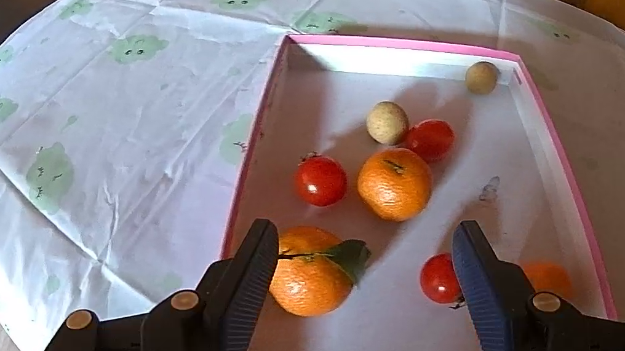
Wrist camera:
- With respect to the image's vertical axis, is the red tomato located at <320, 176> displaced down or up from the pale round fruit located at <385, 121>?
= down
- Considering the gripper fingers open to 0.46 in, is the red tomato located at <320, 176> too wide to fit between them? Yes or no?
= yes
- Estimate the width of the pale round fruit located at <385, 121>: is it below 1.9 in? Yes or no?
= yes
